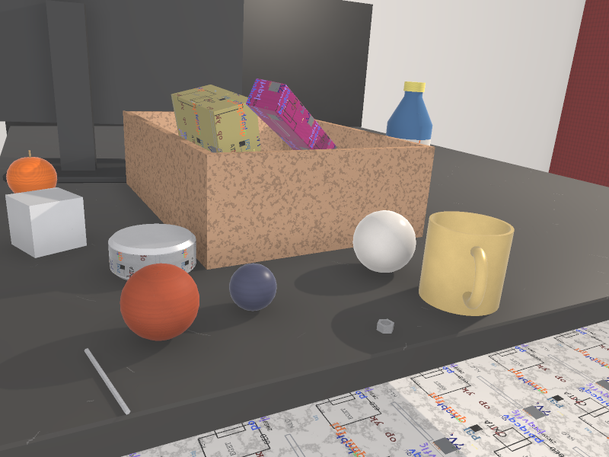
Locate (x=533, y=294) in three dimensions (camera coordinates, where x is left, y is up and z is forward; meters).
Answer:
(-0.234, -0.067, 0.507)

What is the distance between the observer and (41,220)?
1.683 feet

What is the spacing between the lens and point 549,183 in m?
1.068

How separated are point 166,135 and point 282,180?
0.168 m

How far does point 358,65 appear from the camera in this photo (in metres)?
1.812

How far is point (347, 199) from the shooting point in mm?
581

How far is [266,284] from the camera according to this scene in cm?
41.9

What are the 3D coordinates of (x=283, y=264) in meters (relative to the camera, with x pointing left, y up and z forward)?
(0.023, -0.039, 0.542)

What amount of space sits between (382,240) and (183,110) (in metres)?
0.390

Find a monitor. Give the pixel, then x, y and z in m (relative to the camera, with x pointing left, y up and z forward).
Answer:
[110, 66], at (0.333, 0.278, 0.854)

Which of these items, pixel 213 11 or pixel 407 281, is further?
pixel 213 11

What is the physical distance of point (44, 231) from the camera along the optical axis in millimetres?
518

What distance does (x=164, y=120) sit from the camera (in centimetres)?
83.3

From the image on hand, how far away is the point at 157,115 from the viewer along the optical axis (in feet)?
2.706

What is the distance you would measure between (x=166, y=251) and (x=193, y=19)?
0.558 meters

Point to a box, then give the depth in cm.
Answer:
(287, 116), 60.7 cm

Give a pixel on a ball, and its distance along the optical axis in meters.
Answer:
(384, 241), 0.500 meters

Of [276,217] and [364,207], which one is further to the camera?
[364,207]

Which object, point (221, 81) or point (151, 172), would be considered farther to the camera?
point (221, 81)

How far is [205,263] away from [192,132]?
28.3cm
